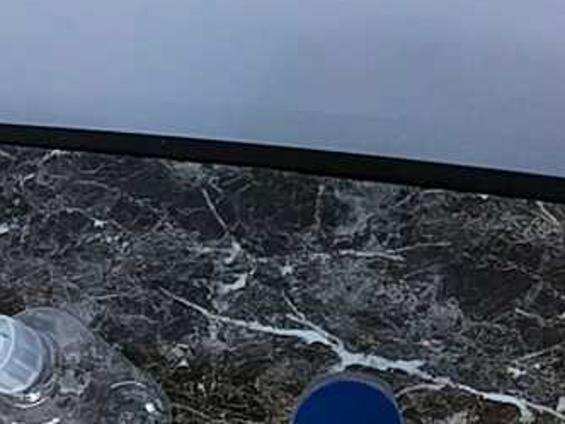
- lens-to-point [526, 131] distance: 42.5 centimeters
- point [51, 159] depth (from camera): 50.2 centimeters
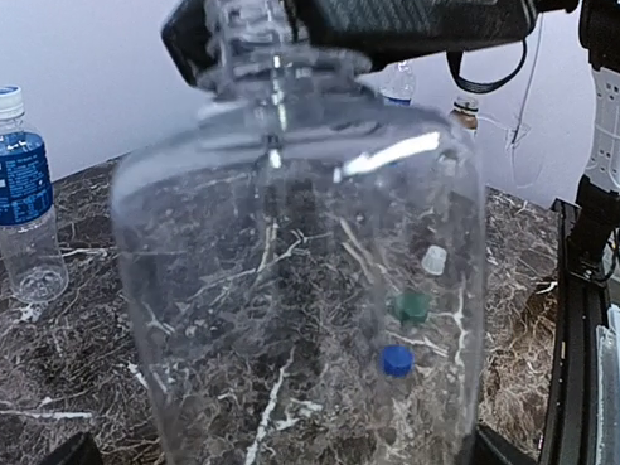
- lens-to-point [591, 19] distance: 35.2 centimeters
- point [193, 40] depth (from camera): 7.3 centimeters
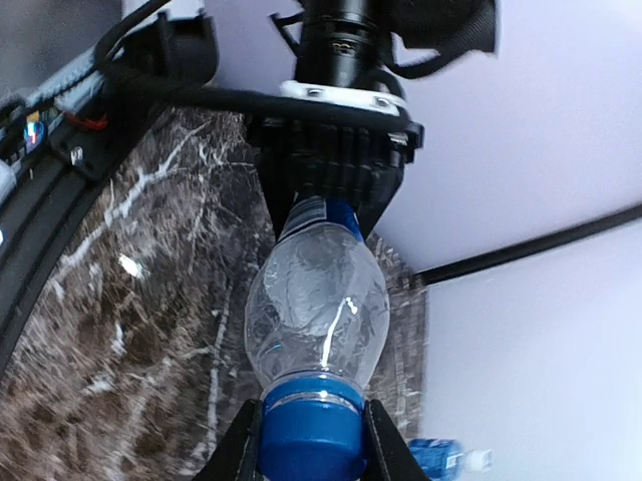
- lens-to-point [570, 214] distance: 60.8 centimeters
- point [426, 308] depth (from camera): 78.9 centimeters
